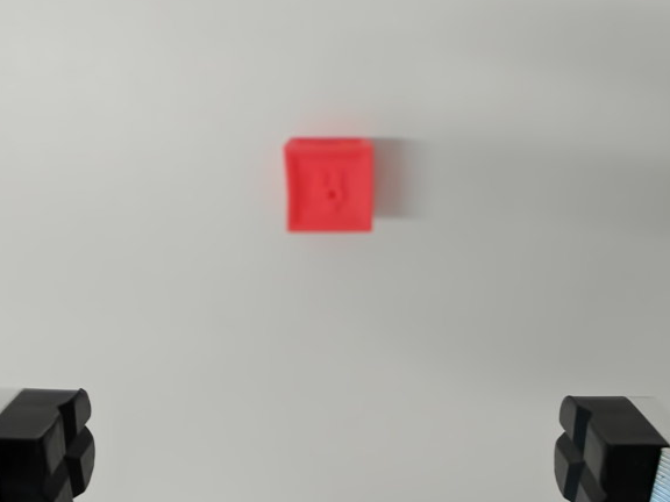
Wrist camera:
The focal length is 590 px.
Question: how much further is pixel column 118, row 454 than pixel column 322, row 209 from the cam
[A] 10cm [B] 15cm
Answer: [A]

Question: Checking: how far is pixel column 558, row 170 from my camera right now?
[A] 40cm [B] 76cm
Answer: [A]

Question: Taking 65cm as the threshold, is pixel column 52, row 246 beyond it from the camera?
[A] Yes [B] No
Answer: [B]

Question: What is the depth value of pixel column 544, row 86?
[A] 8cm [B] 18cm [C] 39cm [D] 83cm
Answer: [C]

